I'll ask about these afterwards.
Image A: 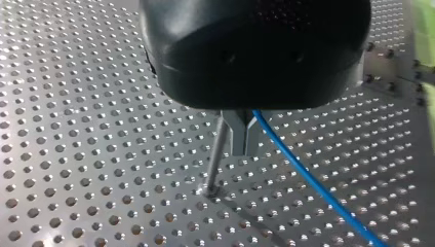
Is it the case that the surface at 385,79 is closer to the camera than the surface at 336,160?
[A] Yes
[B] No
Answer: B
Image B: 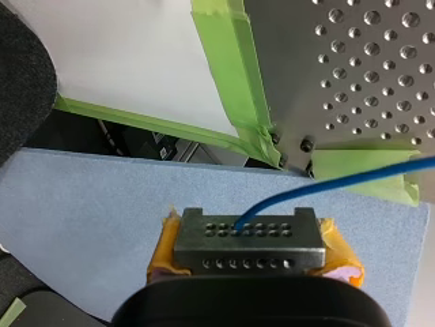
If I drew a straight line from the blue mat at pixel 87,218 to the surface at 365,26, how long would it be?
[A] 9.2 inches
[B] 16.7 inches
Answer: B
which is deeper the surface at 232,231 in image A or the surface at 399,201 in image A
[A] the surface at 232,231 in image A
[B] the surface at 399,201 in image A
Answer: B
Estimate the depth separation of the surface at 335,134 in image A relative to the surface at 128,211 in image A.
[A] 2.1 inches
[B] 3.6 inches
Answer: B
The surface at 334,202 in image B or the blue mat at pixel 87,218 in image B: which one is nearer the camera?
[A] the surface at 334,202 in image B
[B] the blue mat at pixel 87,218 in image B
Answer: A
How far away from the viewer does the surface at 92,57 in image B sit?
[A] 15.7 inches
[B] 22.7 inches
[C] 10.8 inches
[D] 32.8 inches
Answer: A
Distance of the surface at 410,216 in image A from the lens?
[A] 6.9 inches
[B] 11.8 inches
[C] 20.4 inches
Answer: B
